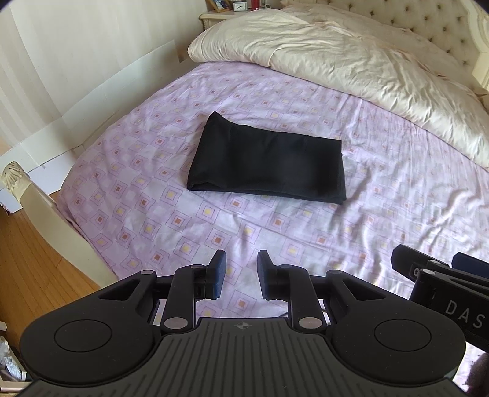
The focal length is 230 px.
Question: Could you tell me how long the black pants is in the real world? Reply in plain English.
Answer: Around 12.3 inches, longest side.

Question: distance between the black pants at (266, 165) and the pink patterned sheet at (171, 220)? Reply in plain English.
Answer: Roughly 8.5 inches in a straight line.

Question: depth of the black pants
Reply in plain English.
Answer: The camera is 17.8 inches from the black pants.

